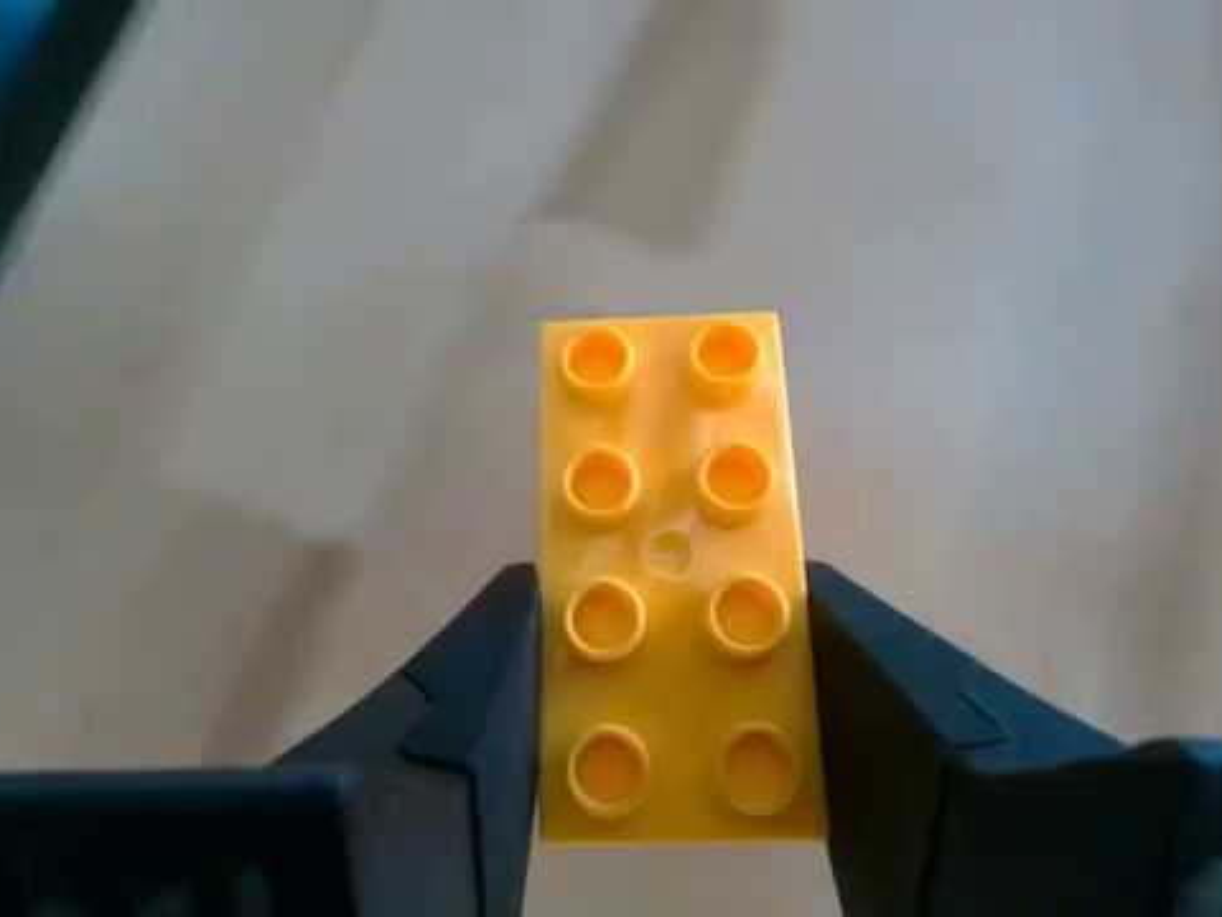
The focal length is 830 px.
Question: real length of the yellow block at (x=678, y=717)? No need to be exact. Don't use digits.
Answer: Six centimetres.

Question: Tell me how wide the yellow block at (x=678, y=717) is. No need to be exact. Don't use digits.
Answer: Three centimetres.

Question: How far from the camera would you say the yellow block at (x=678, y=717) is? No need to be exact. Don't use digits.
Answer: Nine centimetres.

